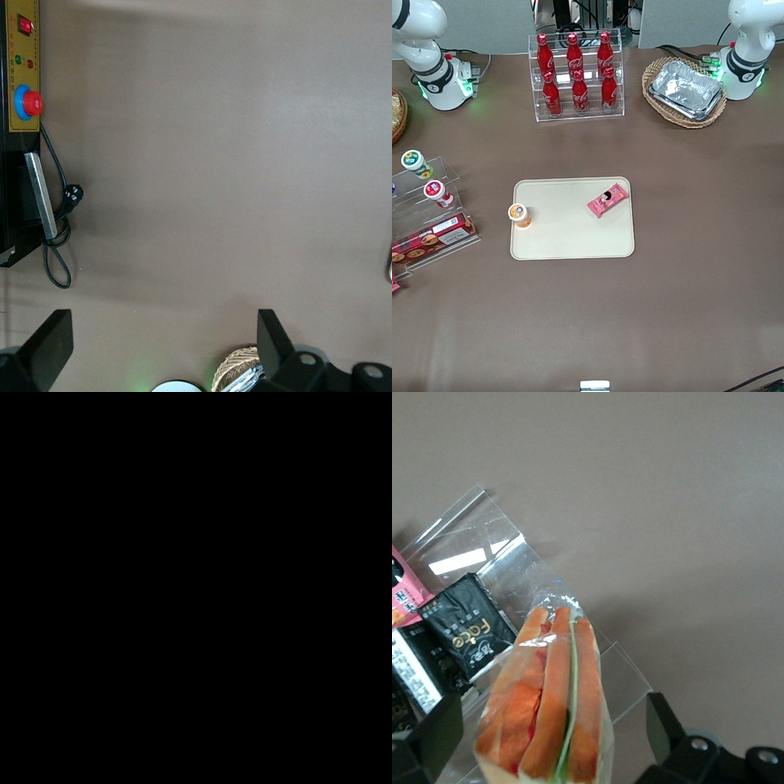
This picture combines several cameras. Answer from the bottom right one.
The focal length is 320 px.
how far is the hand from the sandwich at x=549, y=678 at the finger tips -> 1.2 cm.
